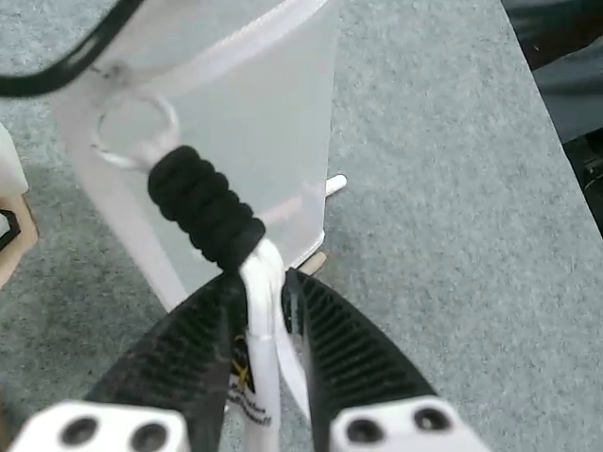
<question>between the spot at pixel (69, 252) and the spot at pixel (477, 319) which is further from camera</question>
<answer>the spot at pixel (477, 319)</answer>
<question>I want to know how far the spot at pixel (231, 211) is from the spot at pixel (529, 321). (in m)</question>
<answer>~0.391 meters</answer>
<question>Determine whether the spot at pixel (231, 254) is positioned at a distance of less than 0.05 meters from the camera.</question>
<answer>no</answer>
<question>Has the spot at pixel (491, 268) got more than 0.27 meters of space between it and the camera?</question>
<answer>yes</answer>
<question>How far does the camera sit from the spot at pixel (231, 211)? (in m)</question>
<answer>~0.125 meters</answer>
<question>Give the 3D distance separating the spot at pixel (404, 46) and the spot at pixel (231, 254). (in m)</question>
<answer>~0.374 meters</answer>
